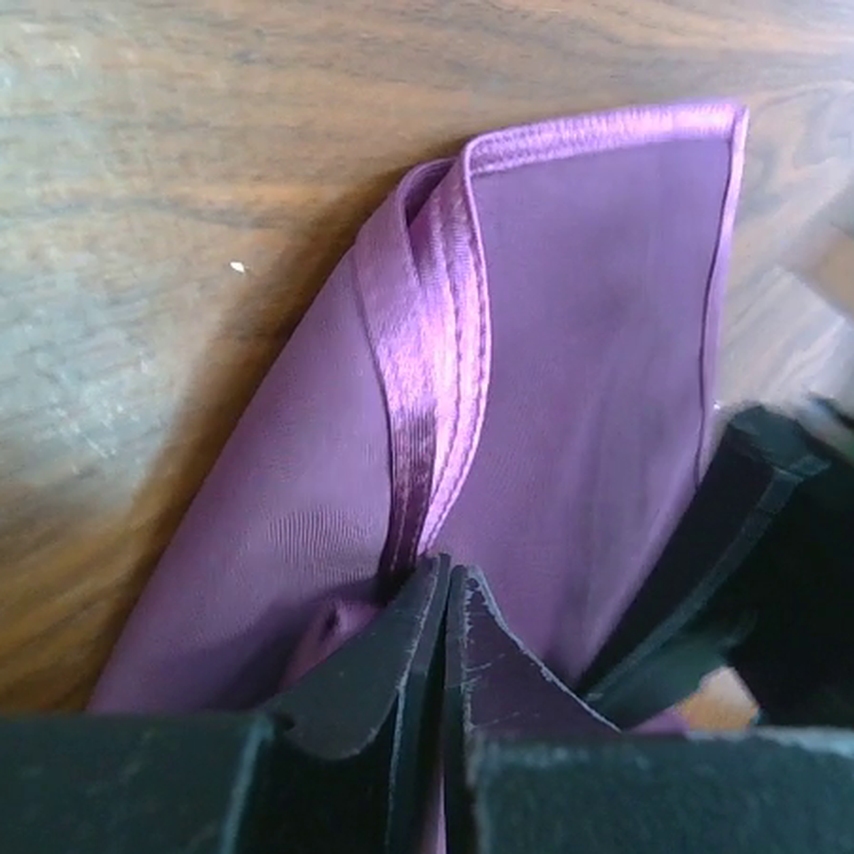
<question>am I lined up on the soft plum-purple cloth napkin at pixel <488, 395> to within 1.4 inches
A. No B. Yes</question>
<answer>B</answer>
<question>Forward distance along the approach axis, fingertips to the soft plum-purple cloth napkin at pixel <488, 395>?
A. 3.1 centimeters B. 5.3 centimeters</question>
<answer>A</answer>
